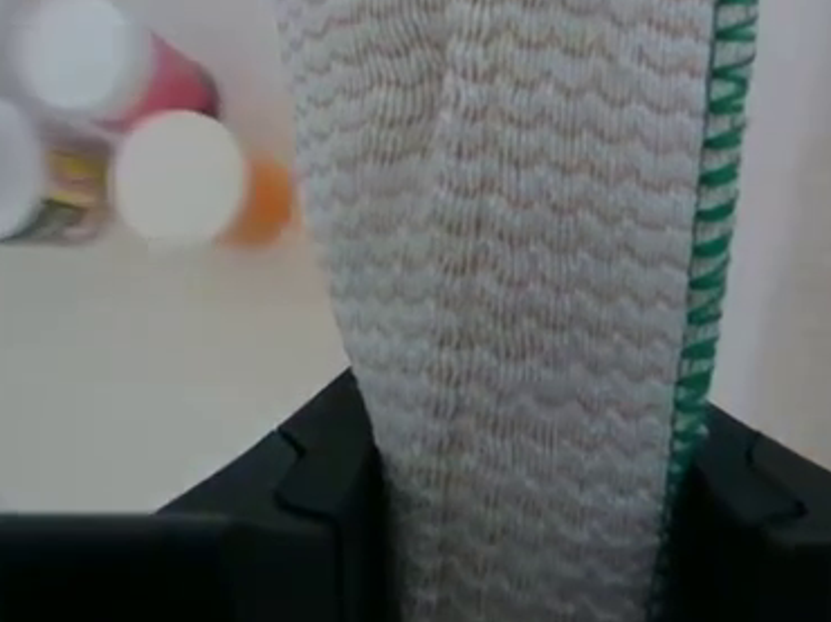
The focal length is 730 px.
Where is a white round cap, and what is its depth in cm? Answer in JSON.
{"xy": [183, 167], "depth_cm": 25.1}
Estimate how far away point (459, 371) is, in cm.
7.0
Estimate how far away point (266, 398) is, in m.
0.31
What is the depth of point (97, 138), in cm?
31.2
